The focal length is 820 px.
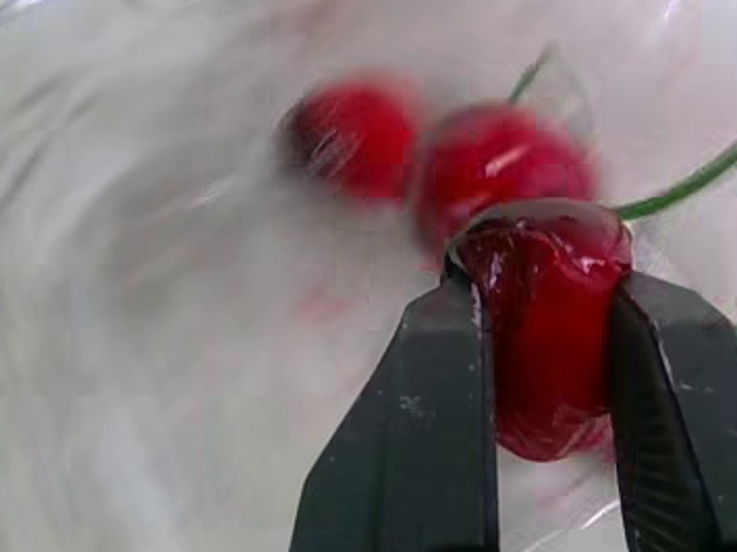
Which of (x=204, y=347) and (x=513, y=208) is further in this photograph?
(x=204, y=347)

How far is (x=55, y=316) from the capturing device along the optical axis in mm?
192

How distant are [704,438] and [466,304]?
0.097ft

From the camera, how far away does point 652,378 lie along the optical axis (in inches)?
2.77

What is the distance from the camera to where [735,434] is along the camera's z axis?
0.203 ft

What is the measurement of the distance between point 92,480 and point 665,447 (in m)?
0.154

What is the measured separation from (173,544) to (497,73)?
13.4cm

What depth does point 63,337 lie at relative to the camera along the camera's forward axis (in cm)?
19.2

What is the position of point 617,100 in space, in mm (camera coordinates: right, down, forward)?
(64, -45, 204)

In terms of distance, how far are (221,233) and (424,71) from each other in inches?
2.49

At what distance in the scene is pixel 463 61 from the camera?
203 millimetres

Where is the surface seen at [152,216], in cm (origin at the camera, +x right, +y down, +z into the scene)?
(-4.9, -1.4, 19.5)

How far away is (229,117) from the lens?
198 millimetres

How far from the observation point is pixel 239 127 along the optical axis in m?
0.198

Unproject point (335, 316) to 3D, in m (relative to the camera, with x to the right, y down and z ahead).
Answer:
(-0.008, 0.010, 0.199)

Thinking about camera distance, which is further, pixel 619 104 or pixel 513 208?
pixel 619 104

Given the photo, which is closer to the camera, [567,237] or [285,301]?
[567,237]

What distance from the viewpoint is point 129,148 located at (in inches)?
7.70

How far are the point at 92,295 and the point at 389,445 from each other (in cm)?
14.3

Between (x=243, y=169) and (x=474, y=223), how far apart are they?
11.5cm

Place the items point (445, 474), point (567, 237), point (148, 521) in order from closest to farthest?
point (445, 474), point (567, 237), point (148, 521)

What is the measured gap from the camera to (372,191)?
0.616 feet

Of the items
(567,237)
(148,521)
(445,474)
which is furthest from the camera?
(148,521)
